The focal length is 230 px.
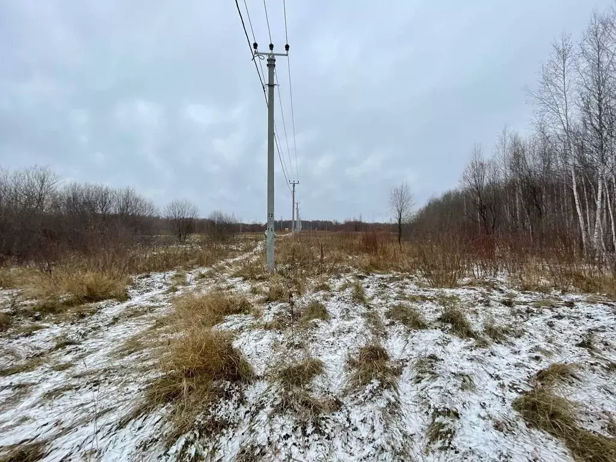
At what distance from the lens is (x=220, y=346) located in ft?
8.10

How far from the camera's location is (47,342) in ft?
10.2

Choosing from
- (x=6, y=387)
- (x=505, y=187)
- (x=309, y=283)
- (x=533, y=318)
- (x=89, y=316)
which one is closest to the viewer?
(x=6, y=387)

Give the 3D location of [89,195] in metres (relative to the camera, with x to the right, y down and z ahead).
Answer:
(-19.98, -3.22, 20.81)

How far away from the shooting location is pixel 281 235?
3466 centimetres

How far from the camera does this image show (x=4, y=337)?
3.22 metres

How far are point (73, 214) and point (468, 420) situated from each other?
20.3m

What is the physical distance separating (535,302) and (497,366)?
2514mm

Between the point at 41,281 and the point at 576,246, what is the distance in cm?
1269

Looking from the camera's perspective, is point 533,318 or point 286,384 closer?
point 286,384

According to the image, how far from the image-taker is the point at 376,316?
3586 millimetres

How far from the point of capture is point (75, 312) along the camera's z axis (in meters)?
4.11

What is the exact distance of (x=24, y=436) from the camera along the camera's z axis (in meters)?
1.68

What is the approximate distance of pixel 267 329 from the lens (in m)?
3.24

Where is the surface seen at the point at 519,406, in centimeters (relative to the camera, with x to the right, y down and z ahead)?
(168, 139, 181)

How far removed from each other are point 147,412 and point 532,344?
3.95m

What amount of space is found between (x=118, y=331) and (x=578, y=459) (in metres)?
5.02

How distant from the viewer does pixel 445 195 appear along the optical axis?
36.3m

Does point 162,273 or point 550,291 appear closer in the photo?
point 550,291

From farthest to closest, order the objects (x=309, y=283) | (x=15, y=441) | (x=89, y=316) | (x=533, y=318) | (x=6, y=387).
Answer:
(x=309, y=283)
(x=89, y=316)
(x=533, y=318)
(x=6, y=387)
(x=15, y=441)

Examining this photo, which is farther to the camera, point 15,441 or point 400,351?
point 400,351

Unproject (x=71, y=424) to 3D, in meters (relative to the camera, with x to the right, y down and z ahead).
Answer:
(-1.83, 1.50, 1.76)

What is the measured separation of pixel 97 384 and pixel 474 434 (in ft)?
10.8
